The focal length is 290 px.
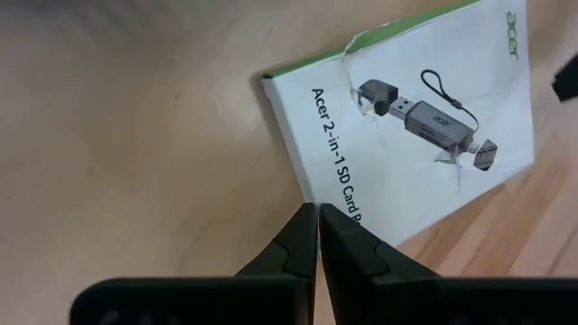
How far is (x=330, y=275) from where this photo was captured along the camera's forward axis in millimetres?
86

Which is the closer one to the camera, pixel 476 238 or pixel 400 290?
pixel 400 290

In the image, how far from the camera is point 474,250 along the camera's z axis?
0.119m

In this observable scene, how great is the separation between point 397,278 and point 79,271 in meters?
0.075

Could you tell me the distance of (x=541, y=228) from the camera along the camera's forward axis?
12.8 cm

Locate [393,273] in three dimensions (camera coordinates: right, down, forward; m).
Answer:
(0.020, 0.022, 0.058)

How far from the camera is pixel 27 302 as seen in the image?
6.9 centimetres

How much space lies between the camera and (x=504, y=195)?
4.53 inches

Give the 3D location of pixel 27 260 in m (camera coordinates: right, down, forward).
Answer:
(-0.060, 0.022, 0.066)

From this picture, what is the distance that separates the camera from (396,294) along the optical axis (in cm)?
4.5

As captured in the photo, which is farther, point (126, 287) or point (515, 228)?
point (515, 228)

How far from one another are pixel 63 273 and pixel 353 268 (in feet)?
0.228

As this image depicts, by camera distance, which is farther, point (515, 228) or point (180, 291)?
point (515, 228)

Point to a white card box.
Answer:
[407, 117]

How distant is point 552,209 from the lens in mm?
126

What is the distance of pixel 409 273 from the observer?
58mm

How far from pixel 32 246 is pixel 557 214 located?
0.616 feet

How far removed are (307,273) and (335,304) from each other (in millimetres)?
29
